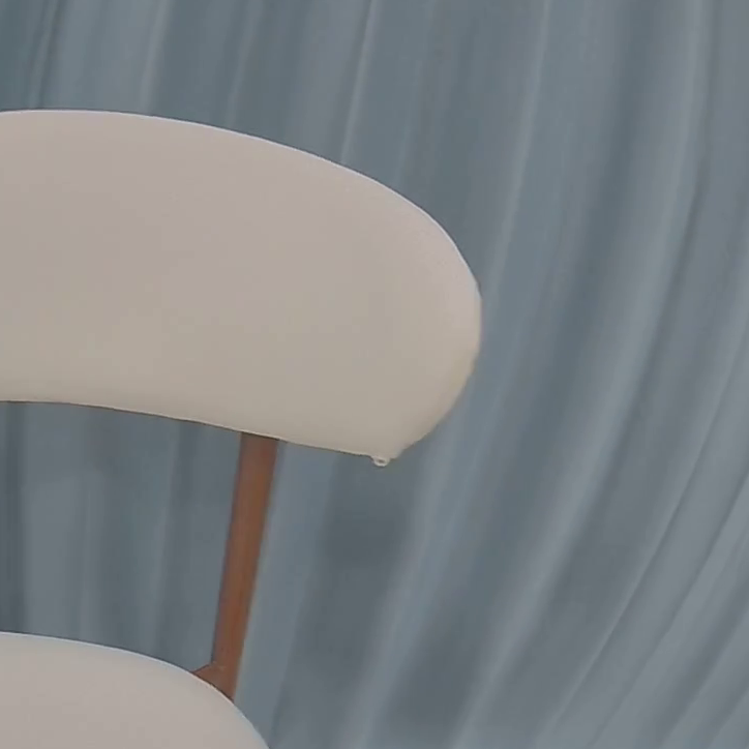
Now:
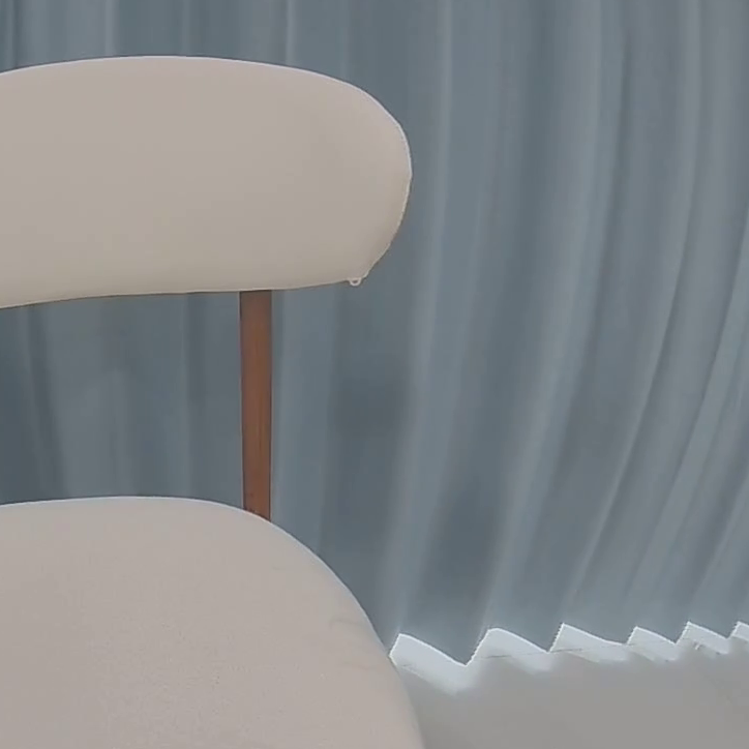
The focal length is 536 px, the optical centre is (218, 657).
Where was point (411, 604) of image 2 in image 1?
[374, 733]
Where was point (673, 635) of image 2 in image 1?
out of view
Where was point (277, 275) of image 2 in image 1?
[293, 429]
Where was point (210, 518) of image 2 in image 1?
[167, 685]
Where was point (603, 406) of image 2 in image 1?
[603, 558]
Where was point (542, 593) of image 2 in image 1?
[512, 735]
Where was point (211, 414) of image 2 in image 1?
[194, 522]
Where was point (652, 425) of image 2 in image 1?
[647, 579]
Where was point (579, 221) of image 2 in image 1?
[620, 373]
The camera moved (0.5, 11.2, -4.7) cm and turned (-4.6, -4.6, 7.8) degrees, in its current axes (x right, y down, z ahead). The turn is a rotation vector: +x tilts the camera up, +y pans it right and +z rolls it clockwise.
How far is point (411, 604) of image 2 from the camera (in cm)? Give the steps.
Same point in image 1: (374, 733)
Lens distortion: small
With the camera's turn undone = (374, 733) rotated by (4.6, 4.6, -7.8) degrees = (427, 666)
Shift in y = 666 − 604 = 62 px
Pixels from centre = 666 − 657 = 9 px
Depth = (focal length × move down − pixels from centre × move ahead) / shift = (536 × 11.2 − 9 × (-4.7)) / 62 = (6003.2 − (-42.3)) / 62 = 6045.5 / 62 = 97.5 cm
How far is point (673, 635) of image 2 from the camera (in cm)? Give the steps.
Same point in image 1: out of view, so can't triangulate
Depth ≈ 100.6 cm
